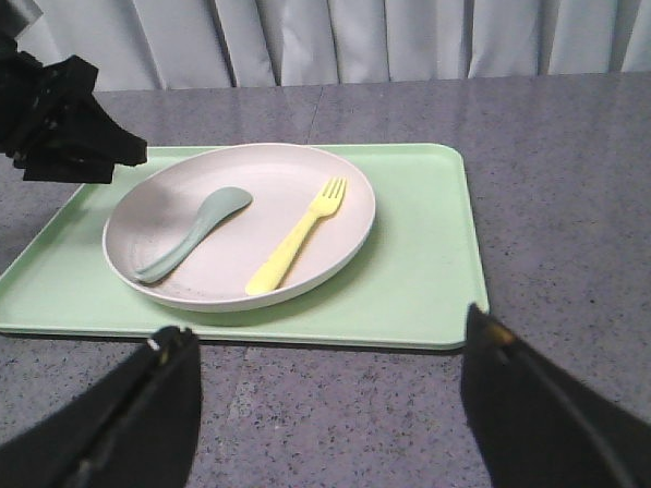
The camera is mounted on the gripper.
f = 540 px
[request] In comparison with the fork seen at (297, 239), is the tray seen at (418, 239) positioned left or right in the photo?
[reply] Right.
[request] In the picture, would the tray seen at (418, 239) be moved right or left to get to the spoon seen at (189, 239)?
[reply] Left.
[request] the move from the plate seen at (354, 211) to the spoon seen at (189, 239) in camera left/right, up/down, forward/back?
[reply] 14.2 centimetres to the left, 2.3 centimetres down and 0.7 centimetres back.
